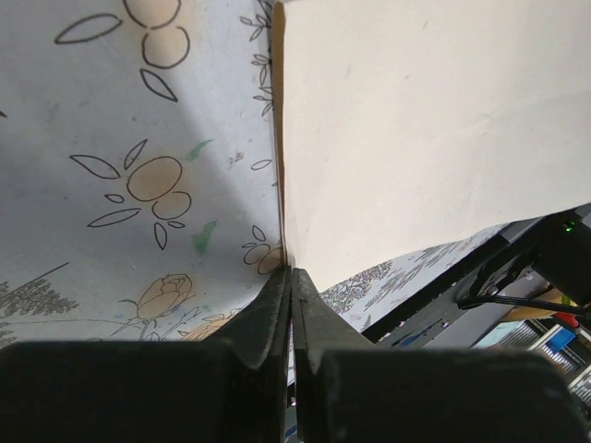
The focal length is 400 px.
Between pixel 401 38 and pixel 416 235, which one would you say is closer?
pixel 401 38

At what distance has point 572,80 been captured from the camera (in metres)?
0.18

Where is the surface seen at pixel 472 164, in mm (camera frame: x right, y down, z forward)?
(80, -26, 180)

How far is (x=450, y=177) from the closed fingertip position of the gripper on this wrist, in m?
0.09

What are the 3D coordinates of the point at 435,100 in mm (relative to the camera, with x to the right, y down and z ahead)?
(46, -40, 131)

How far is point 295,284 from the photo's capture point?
0.12 m

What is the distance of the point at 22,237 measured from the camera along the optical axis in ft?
0.26

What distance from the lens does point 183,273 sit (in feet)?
0.38

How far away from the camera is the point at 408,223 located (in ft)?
0.60

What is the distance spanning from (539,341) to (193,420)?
439.9 centimetres

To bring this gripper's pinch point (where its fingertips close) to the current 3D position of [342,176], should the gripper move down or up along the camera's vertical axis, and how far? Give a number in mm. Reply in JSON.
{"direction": "up", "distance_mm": 35}

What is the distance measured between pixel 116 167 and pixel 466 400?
0.249 ft

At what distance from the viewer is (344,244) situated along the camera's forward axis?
160mm

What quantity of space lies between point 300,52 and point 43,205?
0.06 meters

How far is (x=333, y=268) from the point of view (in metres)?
0.17

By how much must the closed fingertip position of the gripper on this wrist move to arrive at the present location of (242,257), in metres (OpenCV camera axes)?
(-0.015, -0.009, -0.021)

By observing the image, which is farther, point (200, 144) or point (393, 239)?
point (393, 239)

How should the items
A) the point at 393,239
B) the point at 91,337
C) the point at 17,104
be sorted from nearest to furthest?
1. the point at 17,104
2. the point at 91,337
3. the point at 393,239

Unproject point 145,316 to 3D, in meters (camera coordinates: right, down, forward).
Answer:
(-0.045, 0.028, 0.119)

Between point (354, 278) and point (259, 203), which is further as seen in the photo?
point (354, 278)

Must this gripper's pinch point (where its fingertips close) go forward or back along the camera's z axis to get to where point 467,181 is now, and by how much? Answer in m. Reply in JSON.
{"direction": "forward", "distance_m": 0.039}

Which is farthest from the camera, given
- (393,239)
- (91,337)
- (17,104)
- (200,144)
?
(393,239)

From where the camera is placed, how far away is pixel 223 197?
0.10 metres

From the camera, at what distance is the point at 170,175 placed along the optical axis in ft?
0.30

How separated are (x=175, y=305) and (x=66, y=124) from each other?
69 mm

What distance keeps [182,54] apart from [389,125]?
0.07 meters

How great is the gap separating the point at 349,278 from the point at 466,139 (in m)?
0.08
